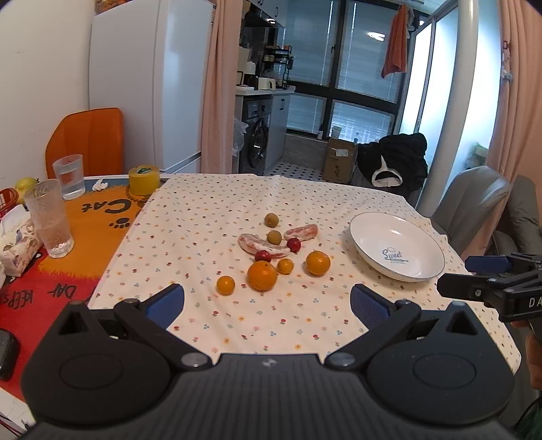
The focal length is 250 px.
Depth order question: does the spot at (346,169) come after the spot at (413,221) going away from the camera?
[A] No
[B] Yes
B
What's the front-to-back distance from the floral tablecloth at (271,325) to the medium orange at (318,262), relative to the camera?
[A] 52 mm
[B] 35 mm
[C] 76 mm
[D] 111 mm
C
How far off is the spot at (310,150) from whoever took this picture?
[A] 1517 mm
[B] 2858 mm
B
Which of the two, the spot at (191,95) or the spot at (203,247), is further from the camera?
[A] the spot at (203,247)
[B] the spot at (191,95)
B
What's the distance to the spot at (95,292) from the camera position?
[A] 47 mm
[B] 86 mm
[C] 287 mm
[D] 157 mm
C
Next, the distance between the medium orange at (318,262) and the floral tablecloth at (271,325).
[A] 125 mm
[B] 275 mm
A
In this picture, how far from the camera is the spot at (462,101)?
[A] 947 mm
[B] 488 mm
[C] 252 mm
A
